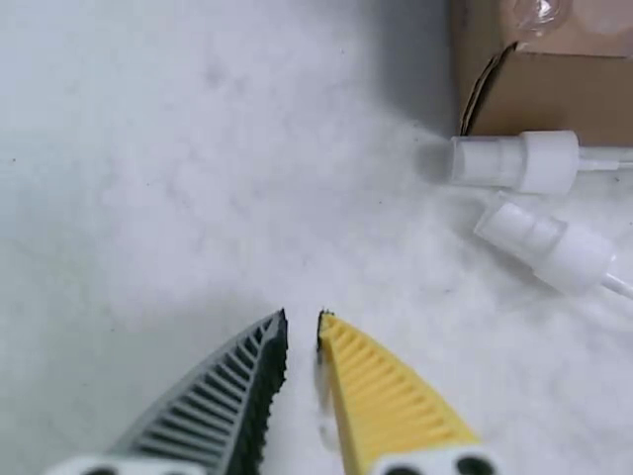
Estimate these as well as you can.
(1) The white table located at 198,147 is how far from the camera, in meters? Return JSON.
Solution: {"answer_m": 0.190}
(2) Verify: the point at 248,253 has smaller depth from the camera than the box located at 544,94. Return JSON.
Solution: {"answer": false}
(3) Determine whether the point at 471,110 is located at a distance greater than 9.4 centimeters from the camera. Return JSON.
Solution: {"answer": true}
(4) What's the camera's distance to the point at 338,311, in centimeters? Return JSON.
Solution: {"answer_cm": 16.3}
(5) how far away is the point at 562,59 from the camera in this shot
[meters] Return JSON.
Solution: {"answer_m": 0.134}
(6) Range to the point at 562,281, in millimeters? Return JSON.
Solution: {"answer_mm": 159}
